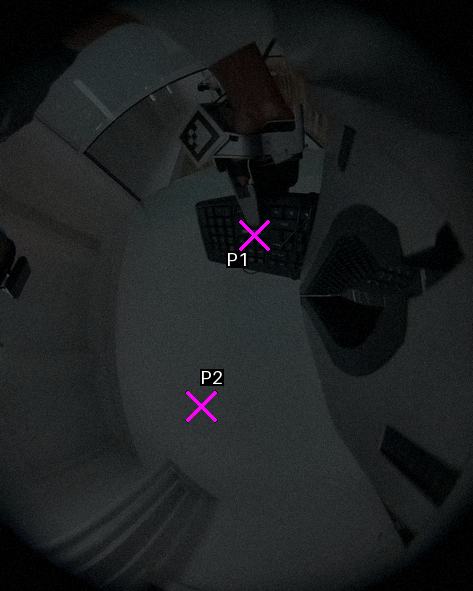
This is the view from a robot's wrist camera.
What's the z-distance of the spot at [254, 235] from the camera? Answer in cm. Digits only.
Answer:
23.8
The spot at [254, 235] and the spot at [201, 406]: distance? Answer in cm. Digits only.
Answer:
106.8
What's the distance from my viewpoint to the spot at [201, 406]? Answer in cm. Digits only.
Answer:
79.9
